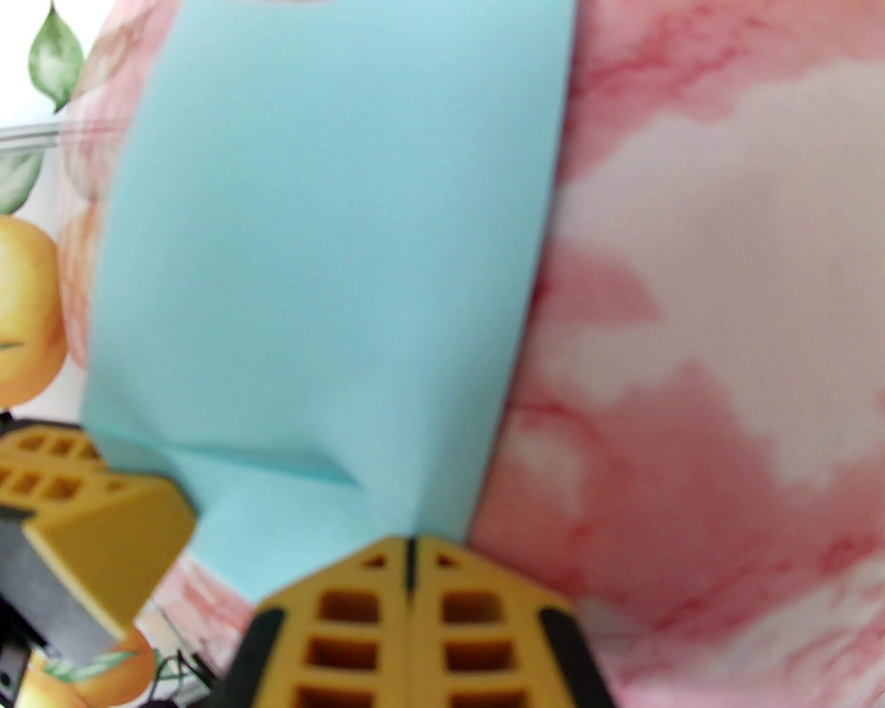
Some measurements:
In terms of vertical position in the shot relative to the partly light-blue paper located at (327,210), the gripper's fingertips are further down.
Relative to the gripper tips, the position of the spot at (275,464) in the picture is higher.
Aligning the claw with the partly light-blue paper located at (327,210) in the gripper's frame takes 1.9 centimeters left and 6.8 centimeters up.
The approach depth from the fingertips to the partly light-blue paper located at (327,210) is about 2.5 centimeters.
